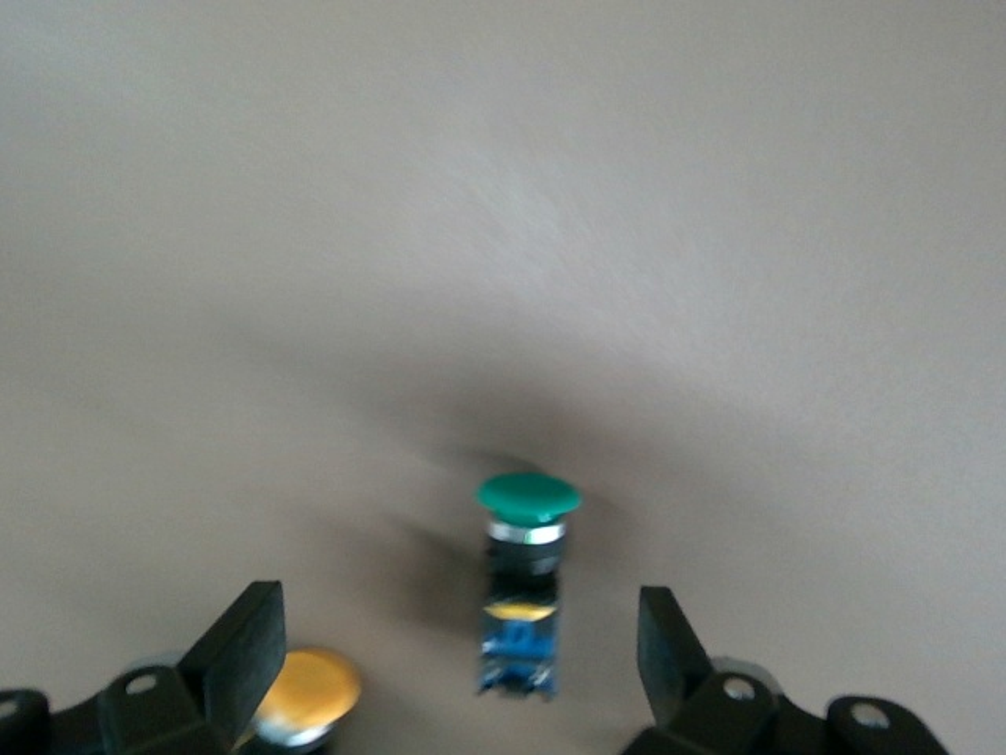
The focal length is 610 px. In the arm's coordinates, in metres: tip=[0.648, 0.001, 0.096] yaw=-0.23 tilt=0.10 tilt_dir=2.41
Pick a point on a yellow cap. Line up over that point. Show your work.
Yellow cap: at (307, 692)
Going straight down, the gripper lands at: (491, 525)
Error right in the picture ≈ -0.077 m
Error up in the picture ≈ -0.070 m
Picture right, in the arm's axes = (cos(yaw), sin(yaw)) = (cos(-0.23), sin(-0.23)) = (0.974, -0.228)
Picture up, in the arm's axes = (-sin(yaw), cos(yaw)) = (0.228, 0.974)
Move = error right × picture right + error up × picture up = -0.077 × (0.974, -0.228) + (-0.070) × (0.228, 0.974) = (-0.091, -0.051) m
New position = tip + move = (0.648, 0.001) + (-0.091, -0.051) = (0.557, -0.050) m
Distance to move = √((-0.091)² + (-0.051)²) = 0.104 m
Lined up to begin with (within 0.02 m)? 0.104 ≥ 0.02, so no
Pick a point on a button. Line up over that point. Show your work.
Button: at (528, 500)
Going straight down, the gripper lands at: (491, 525)
Error right in the picture ≈ 0.014 m
Error up in the picture ≈ 0.009 m
Picture right, in the arm's axes = (cos(yaw), sin(yaw)) = (cos(-0.23), sin(-0.23)) = (0.974, -0.228)
Picture up, in the arm's axes = (-sin(yaw), cos(yaw)) = (0.228, 0.974)
Move = error right × picture right + error up × picture up = 0.014 × (0.974, -0.228) + 0.009 × (0.228, 0.974) = (0.016, 0.006) m
New position = tip + move = (0.648, 0.001) + (0.016, 0.006) = (0.664, 0.007) m
Distance to move = √(0.016² + 0.006²) = 0.017 m
Lined up to begin with (within 0.02 m)? 0.017 < 0.02, so yes
